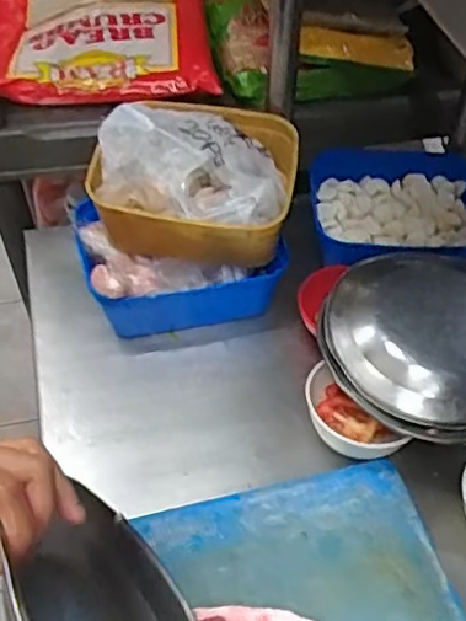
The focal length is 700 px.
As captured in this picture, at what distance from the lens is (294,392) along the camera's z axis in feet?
2.213

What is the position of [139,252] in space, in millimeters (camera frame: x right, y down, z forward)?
(-93, -57, 718)

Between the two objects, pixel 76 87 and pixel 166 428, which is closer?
pixel 166 428

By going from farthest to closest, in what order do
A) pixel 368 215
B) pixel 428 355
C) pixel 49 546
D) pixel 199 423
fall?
pixel 368 215, pixel 199 423, pixel 428 355, pixel 49 546

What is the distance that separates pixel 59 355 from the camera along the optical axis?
2.318ft

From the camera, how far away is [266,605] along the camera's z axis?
520 millimetres

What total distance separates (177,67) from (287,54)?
0.163 meters

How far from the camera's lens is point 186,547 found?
55.8 cm

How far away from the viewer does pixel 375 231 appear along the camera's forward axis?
797 millimetres

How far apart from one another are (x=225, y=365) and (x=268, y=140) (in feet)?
0.776

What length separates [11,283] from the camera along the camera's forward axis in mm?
1885

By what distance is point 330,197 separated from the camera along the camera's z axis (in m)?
0.817

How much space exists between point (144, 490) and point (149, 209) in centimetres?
25.7

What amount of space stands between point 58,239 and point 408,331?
433mm

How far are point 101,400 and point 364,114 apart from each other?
0.467 meters

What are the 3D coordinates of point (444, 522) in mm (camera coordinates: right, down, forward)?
(186, 186, 596)

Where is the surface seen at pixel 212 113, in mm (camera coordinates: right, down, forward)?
(-20, -202, 743)

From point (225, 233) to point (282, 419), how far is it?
18.3cm

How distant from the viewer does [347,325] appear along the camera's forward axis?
2.129 ft

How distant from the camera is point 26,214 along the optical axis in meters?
0.833

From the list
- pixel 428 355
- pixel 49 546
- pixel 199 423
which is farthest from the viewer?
pixel 199 423

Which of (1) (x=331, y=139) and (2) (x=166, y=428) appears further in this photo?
(1) (x=331, y=139)

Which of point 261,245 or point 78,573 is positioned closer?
point 78,573
